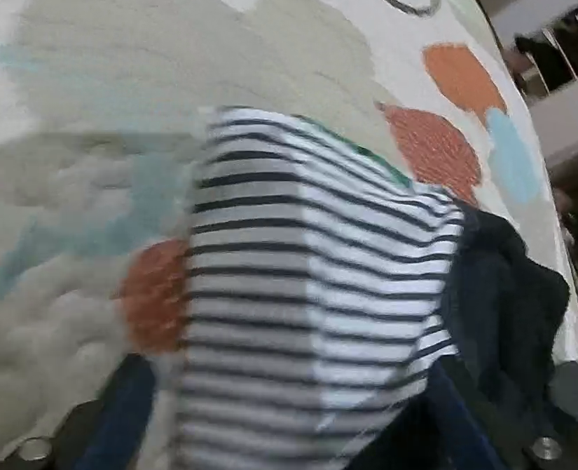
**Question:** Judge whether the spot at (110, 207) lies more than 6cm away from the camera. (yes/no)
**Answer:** yes

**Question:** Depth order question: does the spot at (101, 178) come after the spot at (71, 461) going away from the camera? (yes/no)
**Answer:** yes

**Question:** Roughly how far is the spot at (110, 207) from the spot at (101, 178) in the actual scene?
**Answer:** ~1.0cm

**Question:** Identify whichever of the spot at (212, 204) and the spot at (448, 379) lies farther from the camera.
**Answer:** the spot at (212, 204)

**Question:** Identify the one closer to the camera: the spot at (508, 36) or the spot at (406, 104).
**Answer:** the spot at (406, 104)

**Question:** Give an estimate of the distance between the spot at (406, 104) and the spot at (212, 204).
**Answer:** ~17.6cm

